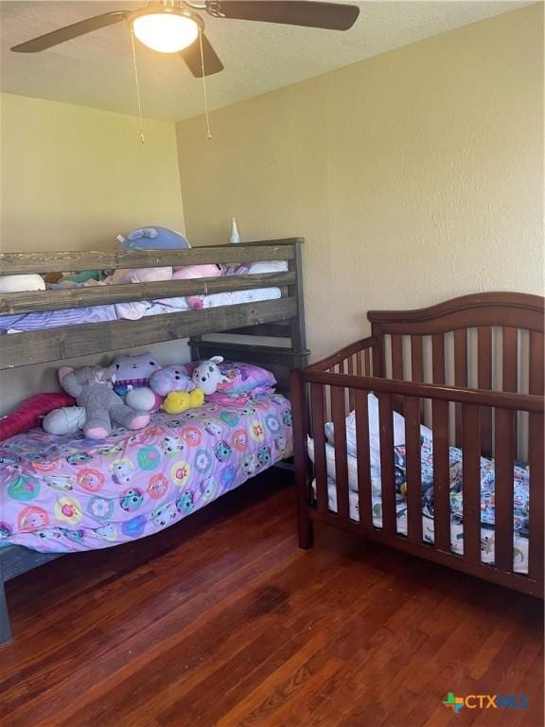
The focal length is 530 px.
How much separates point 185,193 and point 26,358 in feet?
6.43

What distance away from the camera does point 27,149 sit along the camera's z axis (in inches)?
108

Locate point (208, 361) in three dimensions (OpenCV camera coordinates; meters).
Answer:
(-0.36, -0.01, 2.99)

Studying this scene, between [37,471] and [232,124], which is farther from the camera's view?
[232,124]

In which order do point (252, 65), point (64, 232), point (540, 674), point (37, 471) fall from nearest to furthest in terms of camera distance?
point (540, 674) < point (37, 471) < point (252, 65) < point (64, 232)

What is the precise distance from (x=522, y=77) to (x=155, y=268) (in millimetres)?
1665

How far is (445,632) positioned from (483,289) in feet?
4.58

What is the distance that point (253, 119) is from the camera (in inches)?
118

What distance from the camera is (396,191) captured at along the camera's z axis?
2535 mm

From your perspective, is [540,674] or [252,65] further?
[252,65]

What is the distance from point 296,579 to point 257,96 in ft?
8.15

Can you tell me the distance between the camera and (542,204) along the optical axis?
2.13 metres

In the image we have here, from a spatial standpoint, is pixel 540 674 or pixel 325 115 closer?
pixel 540 674

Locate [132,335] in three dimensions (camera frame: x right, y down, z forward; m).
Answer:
(-0.57, -0.11, 2.18)

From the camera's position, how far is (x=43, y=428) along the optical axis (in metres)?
2.48

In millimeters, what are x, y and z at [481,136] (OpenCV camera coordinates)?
(879, -955, 2246)

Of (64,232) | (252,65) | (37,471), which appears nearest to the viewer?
(37,471)

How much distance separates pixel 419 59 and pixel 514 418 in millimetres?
1671

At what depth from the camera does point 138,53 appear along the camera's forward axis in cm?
222

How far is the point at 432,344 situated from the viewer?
2.49 meters

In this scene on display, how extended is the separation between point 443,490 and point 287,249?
1575mm

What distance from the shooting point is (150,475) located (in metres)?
2.21

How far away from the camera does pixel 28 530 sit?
1.92 meters
